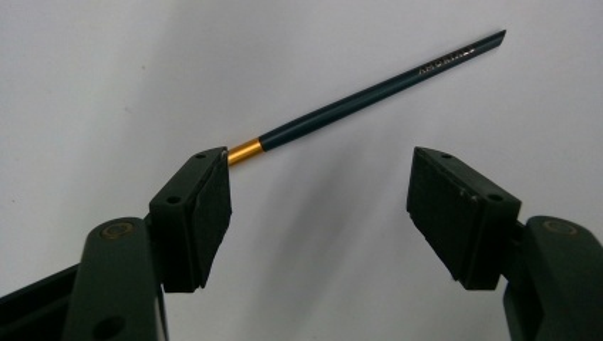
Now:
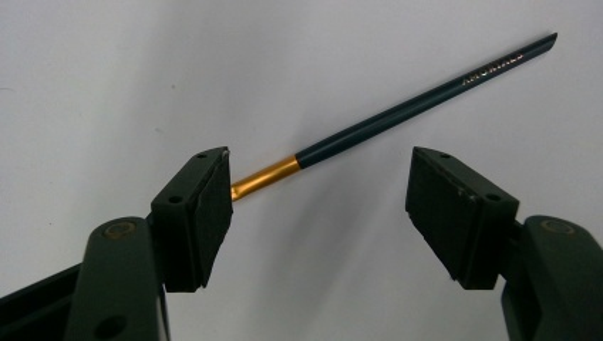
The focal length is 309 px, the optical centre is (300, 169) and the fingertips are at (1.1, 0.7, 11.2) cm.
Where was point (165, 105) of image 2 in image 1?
[138, 87]
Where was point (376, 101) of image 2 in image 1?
[338, 88]
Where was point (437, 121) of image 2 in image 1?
[396, 109]
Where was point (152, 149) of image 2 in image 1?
[126, 132]
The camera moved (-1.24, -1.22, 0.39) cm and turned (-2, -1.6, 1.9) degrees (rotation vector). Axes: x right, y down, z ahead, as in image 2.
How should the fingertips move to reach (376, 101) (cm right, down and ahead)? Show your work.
Match in image 1: (338, 88)
Lens distortion: small
With the camera's turn undone = (338, 88) rotated by (2, 1.6, -1.9) degrees = (344, 75)
Disparity in x = 344 − 376 = -32 px
Pixels from centre = 344 − 300 = 44 px
Depth = (focal length × move right − pixels from centre × move ahead) ÷ disparity = (309 × (-1.24) − 44 × 0.39) ÷ (-32) = (-383.16 − 17.16) ÷ (-32) = -400.32 ÷ (-32) = 12.5 cm
Right of the camera = (x − centre x) × depth ÷ focal length = (376 − 300) × 12.5 ÷ 309 = 3.1 cm
Down from the camera = (y − centre y) × depth ÷ focal length = (101 − 169) × 12.5 ÷ 309 = -2.8 cm
From the fingertips = (right, down, depth) − fingertips = (3.1, -2.8, 12.5) − (1.1, 0.7, 11.2) = (2.0, -3.5, 1.3) cm
Is that point where the fingertips would close? no
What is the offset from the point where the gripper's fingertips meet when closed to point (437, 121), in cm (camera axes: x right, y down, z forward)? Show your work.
Match in image 1: (396, 109)
Lens distortion: small
With the camera's turn undone = (396, 109) rotated by (2, 1.6, -1.9) degrees = (404, 94)
Disparity in x = 404 − 437 = -33 px
Pixels from centre = 404 − 300 = 104 px
Depth = (focal length × move right − pixels from centre × move ahead) ÷ disparity = (309 × (-1.24) − 104 × 0.39) ÷ (-33) = (-383.16 − 40.56) ÷ (-33) = -423.72 ÷ (-33) = 12.8 cm
Right of the camera = (x − centre x) × depth ÷ focal length = (437 − 300) × 12.8 ÷ 309 = 5.7 cm
Down from the camera = (y − centre y) × depth ÷ focal length = (121 − 169) × 12.8 ÷ 309 = -2.0 cm
From the fingertips = (right, down, depth) − fingertips = (5.7, -2.0, 12.8) − (1.1, 0.7, 11.2) = (4.6, -2.7, 1.6) cm
Is that point where the fingertips would close? no
